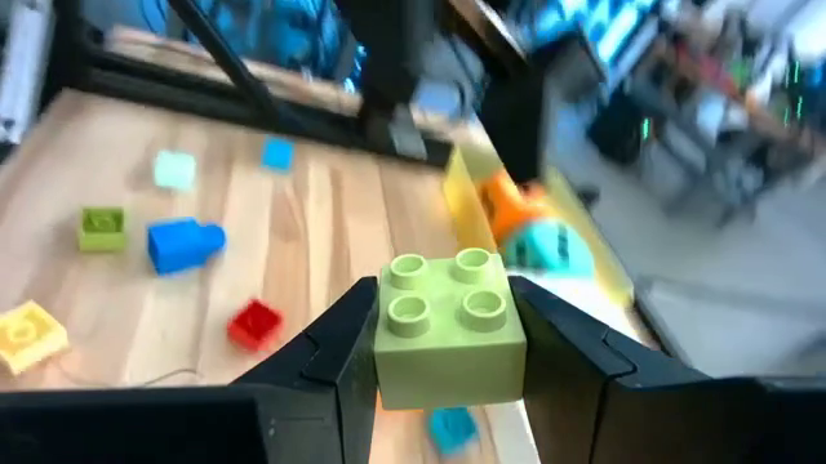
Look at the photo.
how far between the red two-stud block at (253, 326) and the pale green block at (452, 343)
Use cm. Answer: 29
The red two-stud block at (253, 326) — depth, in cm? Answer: 34
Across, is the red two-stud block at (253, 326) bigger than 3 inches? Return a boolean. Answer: False
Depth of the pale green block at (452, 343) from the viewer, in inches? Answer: 3
